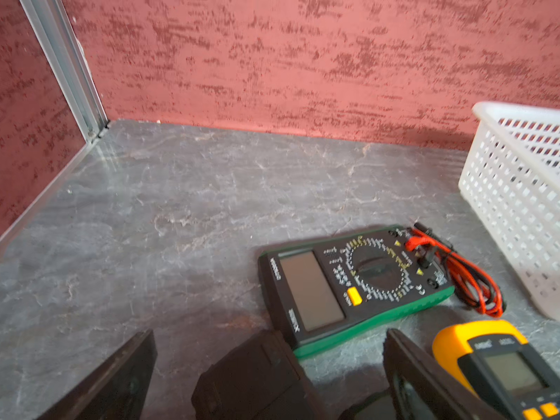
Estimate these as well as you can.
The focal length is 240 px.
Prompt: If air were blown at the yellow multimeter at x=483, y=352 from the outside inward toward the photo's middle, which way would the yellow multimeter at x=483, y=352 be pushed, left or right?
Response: Left

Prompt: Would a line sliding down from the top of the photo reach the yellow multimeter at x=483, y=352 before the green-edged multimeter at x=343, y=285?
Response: No

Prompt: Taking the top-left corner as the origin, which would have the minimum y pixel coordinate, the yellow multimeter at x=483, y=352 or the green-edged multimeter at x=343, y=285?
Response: The green-edged multimeter

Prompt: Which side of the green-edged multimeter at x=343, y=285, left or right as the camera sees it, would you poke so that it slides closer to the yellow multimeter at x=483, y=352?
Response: Left

